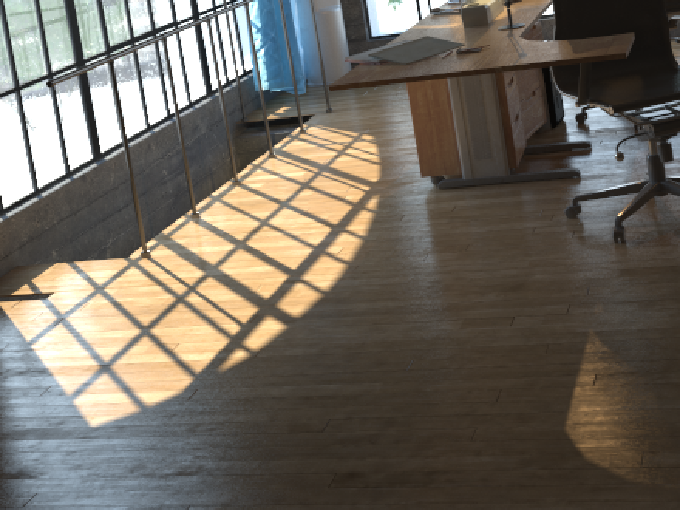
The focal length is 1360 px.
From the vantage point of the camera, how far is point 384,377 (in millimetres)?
3992

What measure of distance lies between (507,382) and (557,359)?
0.19m

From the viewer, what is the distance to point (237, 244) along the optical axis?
5.61 meters

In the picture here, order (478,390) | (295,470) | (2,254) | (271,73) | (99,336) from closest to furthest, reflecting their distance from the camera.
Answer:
(295,470), (478,390), (99,336), (2,254), (271,73)

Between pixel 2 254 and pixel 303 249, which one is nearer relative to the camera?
pixel 303 249

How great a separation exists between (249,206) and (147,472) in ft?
8.78

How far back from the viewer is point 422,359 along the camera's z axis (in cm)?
408

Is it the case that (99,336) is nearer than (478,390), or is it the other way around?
(478,390)

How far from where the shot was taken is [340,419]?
376 cm

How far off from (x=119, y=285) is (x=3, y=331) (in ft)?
1.69

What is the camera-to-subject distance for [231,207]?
6231 mm

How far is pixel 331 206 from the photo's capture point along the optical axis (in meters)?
5.97

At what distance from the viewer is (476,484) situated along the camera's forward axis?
129 inches

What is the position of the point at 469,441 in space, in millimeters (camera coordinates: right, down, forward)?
(316, 447, 3513)

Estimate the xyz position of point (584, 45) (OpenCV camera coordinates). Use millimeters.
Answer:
(798, -676, 4421)

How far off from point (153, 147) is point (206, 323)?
2.66 m

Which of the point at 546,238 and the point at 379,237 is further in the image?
the point at 379,237

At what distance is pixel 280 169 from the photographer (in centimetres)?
684

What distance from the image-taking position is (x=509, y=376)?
386 centimetres

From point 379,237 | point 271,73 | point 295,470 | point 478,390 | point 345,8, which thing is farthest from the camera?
point 345,8

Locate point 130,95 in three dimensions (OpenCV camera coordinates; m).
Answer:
(-3.22, -2.43, 20.83)

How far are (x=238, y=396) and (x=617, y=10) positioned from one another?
7.02ft

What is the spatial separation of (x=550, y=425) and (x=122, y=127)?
8.53ft
